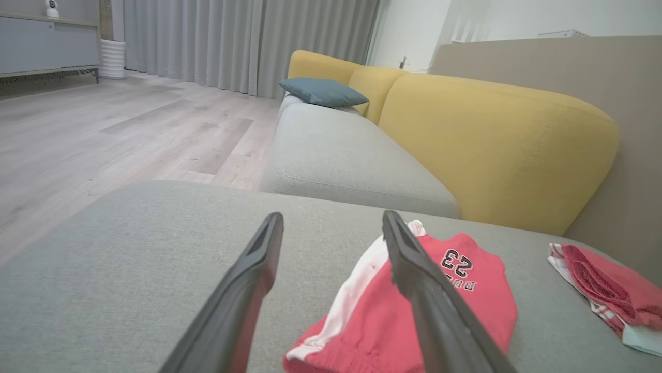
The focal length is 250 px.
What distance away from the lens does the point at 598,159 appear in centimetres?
61.2

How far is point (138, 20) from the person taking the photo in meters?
2.908

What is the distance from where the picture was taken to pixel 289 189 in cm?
61.8

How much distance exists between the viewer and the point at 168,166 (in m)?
1.198

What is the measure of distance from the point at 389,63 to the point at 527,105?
2167 millimetres

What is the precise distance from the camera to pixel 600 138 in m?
0.592

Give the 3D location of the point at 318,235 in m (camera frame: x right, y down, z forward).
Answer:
(-0.018, 0.053, 0.357)

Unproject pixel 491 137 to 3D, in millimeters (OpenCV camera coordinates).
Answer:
(457, -173, 713)

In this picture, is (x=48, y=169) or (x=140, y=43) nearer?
(x=48, y=169)

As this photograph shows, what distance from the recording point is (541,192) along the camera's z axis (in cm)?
64.3

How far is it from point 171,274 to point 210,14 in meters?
3.789

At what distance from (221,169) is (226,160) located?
122mm

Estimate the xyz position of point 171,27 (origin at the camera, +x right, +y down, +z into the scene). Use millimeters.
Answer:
(-1948, -2084, 2991)

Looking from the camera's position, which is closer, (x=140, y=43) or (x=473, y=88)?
(x=473, y=88)

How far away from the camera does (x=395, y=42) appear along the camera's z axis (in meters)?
2.396

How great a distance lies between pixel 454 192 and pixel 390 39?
237.6 centimetres

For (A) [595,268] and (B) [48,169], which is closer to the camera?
(A) [595,268]

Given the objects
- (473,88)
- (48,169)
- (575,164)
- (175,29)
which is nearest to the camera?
(575,164)

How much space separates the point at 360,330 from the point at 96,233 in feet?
1.049

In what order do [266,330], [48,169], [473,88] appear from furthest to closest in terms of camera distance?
1. [48,169]
2. [473,88]
3. [266,330]

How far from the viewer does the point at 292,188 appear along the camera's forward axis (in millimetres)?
618

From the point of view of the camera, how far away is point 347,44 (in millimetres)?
3335

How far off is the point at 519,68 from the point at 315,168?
1.013m
